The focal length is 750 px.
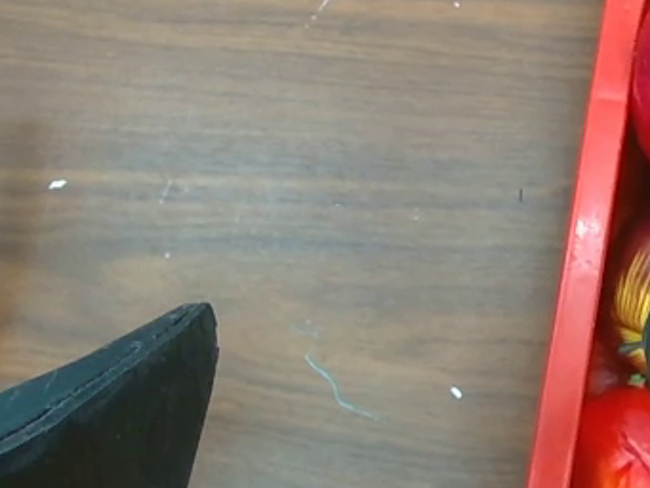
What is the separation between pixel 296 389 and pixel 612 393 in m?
0.136

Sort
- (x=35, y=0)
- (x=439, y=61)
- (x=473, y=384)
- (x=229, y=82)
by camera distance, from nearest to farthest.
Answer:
(x=473, y=384) < (x=439, y=61) < (x=229, y=82) < (x=35, y=0)

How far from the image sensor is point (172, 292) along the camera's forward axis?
1.167 feet

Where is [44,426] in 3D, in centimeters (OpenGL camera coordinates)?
(-3.2, -2.1, -9.2)

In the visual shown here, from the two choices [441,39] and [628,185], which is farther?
[441,39]

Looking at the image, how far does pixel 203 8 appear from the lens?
37.1cm

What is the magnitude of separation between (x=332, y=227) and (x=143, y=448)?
22.6 centimetres

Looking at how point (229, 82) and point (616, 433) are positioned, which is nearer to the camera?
point (616, 433)

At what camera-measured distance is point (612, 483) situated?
25.0cm

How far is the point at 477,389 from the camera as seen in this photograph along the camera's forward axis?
1.030 ft

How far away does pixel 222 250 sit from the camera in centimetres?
35.2

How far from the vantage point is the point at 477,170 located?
0.326m

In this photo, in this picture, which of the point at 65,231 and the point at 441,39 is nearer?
the point at 441,39

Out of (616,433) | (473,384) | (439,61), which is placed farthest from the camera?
(439,61)

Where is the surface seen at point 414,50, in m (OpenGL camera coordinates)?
(0.041, 0.089, -0.341)

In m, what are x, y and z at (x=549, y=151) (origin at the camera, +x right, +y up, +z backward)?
(0.098, 0.041, -0.319)

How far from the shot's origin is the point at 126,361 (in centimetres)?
11.6

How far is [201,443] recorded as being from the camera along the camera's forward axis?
342mm

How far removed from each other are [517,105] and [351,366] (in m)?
0.136

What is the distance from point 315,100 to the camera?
350mm

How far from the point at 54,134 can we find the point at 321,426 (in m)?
0.191

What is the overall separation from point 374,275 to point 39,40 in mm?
208

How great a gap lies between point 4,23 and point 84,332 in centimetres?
16.3
